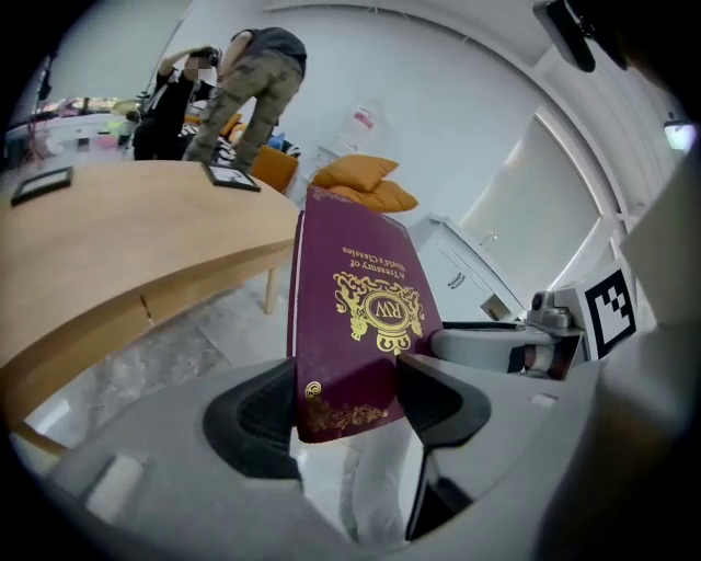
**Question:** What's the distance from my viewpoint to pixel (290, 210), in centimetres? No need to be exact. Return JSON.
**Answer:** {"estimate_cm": 50}

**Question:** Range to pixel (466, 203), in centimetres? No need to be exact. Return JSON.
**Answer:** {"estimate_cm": 118}

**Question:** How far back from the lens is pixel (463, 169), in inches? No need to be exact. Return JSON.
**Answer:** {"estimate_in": 42}

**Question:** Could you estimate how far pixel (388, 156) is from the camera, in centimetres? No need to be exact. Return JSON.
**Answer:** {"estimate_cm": 120}

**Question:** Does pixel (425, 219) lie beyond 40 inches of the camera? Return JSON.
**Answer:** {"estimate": true}

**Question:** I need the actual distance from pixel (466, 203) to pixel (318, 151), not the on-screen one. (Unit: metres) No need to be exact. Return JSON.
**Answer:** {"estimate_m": 1.33}

